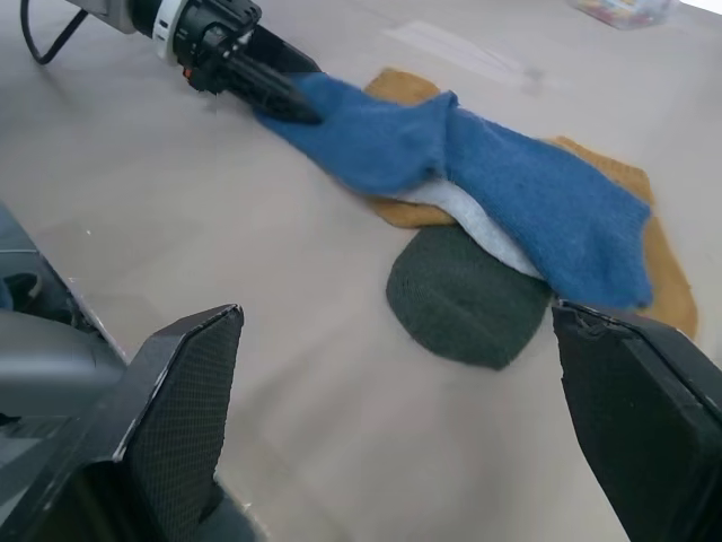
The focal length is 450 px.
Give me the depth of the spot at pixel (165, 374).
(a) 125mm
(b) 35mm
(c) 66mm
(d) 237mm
c
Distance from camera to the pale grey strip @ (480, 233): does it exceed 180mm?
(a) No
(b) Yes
b
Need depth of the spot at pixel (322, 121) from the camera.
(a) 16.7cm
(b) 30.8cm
b
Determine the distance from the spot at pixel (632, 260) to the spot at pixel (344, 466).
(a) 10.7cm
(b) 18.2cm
b
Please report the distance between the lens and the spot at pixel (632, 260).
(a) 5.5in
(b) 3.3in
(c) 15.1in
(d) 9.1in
d
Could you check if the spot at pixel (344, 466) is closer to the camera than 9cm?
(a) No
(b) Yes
a
